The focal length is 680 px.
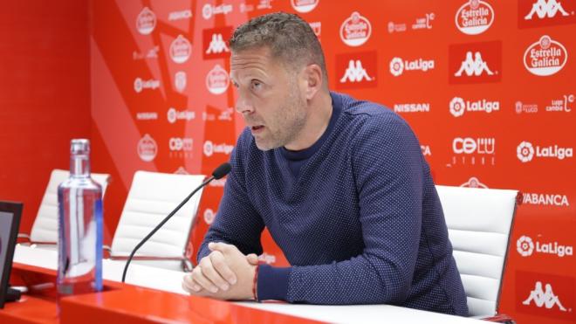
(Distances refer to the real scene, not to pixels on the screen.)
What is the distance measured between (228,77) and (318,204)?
10.1 feet

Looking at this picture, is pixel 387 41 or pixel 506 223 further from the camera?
pixel 387 41

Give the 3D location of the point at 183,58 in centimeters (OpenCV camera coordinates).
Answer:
(-77, -76, 504)

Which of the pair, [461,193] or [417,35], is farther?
[417,35]

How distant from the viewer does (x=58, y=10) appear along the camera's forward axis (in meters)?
5.50

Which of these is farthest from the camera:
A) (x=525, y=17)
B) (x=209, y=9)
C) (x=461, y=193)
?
(x=209, y=9)

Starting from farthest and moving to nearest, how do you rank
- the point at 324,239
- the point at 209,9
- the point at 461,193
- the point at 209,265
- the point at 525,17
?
1. the point at 209,9
2. the point at 525,17
3. the point at 461,193
4. the point at 324,239
5. the point at 209,265

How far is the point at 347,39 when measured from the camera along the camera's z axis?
4113mm

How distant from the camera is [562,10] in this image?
3.19 m

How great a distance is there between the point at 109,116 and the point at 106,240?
1.01 meters

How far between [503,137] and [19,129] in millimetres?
3655

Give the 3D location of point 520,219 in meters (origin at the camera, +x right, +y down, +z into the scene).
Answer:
(1.16, 0.29, 3.39)

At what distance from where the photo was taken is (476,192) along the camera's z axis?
2113 mm

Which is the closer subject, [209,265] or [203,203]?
[209,265]

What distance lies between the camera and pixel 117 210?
551 cm

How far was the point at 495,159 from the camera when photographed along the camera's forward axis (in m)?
3.46

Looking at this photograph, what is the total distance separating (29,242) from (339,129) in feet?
9.60

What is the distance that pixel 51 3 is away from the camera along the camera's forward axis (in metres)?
5.45

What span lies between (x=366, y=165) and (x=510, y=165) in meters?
1.96

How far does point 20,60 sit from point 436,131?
331 cm

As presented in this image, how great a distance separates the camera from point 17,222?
4.78 feet

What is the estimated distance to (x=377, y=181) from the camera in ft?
5.42

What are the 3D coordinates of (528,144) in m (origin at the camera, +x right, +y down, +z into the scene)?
(1.18, -0.09, 3.35)
